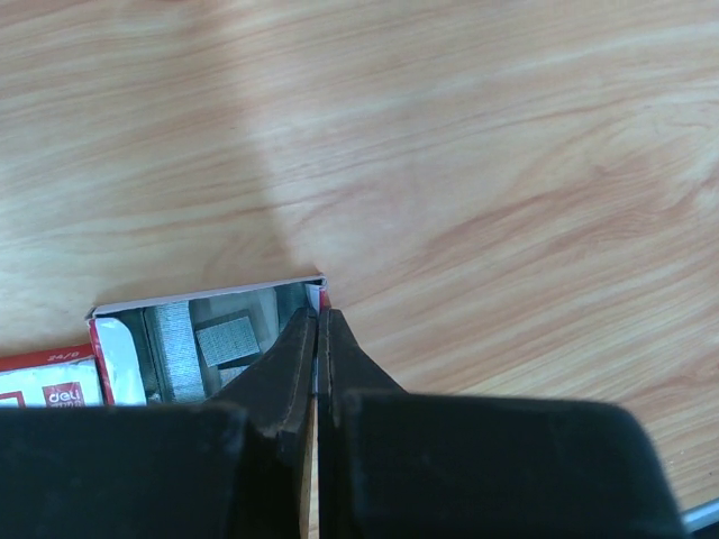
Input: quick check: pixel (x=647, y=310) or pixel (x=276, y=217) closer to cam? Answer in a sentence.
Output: It looks like pixel (x=276, y=217) is nearer.
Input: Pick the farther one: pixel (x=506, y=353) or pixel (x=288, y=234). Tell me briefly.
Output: Pixel (x=506, y=353), I'd say.
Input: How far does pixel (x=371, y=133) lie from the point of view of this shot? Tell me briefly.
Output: Around 141 millimeters.
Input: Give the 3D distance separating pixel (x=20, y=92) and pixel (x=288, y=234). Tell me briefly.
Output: Estimated: 78 millimeters.
